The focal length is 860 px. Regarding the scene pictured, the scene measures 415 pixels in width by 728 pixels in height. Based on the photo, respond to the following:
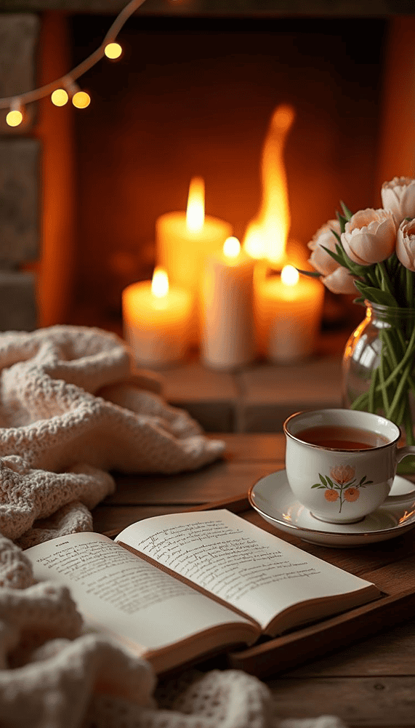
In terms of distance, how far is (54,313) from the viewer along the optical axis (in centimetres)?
167

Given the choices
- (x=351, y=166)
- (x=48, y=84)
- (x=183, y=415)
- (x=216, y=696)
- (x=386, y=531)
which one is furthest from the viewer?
(x=351, y=166)

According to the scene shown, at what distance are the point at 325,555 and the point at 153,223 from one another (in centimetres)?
116

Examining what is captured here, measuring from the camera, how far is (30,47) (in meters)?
1.40

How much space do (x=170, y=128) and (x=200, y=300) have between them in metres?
0.39

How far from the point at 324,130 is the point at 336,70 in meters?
0.12

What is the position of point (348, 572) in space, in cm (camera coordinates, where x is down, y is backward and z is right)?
(19, -77, 13)

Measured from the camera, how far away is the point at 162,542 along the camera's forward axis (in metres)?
0.79

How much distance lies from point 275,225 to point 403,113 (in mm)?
316

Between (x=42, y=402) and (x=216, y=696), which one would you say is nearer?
(x=216, y=696)

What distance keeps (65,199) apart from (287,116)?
0.48m

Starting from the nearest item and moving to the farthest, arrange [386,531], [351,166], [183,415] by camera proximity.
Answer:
[386,531]
[183,415]
[351,166]

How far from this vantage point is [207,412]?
4.78 feet

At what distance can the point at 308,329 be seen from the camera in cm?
161

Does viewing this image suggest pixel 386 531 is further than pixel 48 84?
No

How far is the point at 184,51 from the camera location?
67.0 inches

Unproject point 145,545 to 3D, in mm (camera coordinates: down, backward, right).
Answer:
(166, -787, -57)

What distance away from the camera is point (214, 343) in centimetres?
158

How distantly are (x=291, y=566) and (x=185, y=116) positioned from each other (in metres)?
1.22

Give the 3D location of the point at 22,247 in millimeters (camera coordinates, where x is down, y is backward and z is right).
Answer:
(-202, -1491, -322)

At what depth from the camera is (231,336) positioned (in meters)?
1.57

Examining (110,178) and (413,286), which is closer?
(413,286)

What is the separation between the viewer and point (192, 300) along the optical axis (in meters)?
1.65
